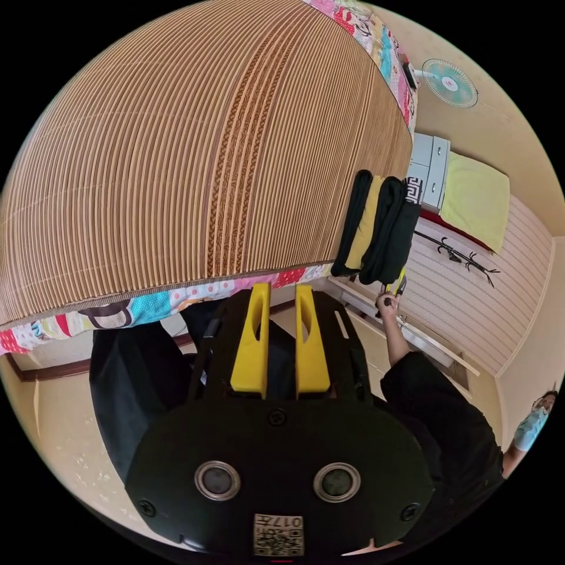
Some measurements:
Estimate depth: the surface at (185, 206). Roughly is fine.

137mm.

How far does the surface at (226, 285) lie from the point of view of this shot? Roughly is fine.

216mm.

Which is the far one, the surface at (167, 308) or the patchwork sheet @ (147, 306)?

The surface at (167, 308).

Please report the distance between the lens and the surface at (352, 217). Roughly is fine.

358mm.

